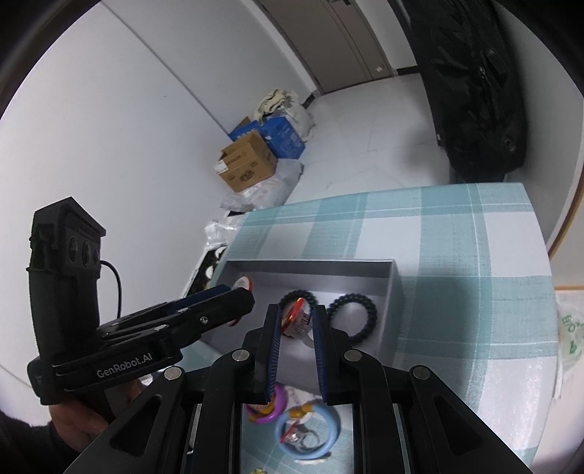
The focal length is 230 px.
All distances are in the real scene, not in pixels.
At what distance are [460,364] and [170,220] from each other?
1165mm

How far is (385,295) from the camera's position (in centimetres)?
18.7

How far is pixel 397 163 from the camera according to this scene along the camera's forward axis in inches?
35.23

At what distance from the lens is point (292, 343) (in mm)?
214

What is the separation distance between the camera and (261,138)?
3.644 ft

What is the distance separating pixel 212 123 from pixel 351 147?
0.832 meters

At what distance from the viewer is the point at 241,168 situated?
108.0 cm

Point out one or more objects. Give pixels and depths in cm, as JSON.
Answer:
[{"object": "small red charm", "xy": [295, 318], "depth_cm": 13.0}]

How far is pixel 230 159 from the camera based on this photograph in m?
1.042

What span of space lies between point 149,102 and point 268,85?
3.572 ft

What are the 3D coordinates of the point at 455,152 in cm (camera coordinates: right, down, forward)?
(30.1, -19.1, 31.6)

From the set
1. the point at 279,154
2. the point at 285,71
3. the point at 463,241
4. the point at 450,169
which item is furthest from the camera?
the point at 285,71

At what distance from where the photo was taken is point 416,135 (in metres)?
0.932

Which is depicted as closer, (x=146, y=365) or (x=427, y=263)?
(x=146, y=365)

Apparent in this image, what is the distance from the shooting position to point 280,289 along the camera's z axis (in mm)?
261

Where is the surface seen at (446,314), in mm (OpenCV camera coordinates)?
(125, 51, 153)

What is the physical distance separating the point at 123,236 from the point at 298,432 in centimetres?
102.9

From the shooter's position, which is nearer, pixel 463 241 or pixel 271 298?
pixel 463 241
